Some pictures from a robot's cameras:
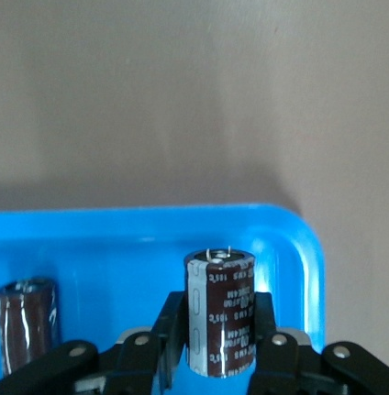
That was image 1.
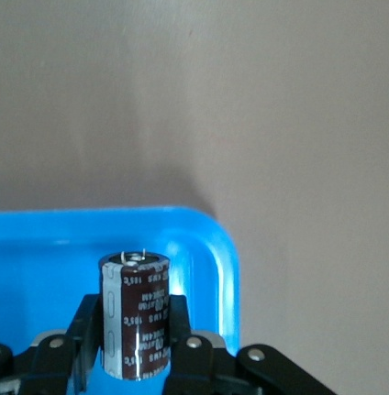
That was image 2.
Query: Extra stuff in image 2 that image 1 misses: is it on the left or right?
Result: right
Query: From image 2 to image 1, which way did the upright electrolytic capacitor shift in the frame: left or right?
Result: right
